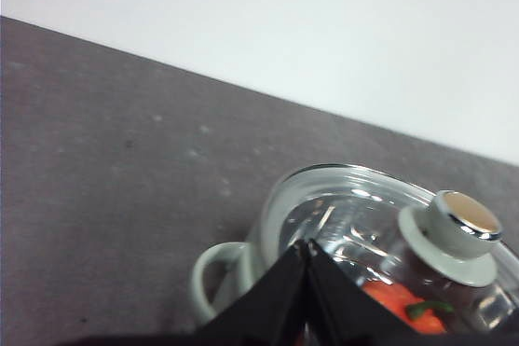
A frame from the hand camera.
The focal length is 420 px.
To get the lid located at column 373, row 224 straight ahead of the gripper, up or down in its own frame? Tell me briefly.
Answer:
The gripper should go down.
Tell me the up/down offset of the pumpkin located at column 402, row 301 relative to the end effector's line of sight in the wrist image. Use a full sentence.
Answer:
The TCP, moving up or down in the tool frame to center on the pumpkin located at column 402, row 301, needs to go 134 millimetres down.
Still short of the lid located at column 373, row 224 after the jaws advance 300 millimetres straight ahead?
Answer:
Nope
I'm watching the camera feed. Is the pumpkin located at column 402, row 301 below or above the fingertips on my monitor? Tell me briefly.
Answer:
The pumpkin located at column 402, row 301 appears below the fingertips in the photo.
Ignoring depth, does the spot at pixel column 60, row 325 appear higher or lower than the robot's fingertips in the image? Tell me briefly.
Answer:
In the image, the spot at pixel column 60, row 325 appears lower than the robot's fingertips.
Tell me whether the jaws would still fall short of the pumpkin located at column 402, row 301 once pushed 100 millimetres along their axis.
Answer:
Yep
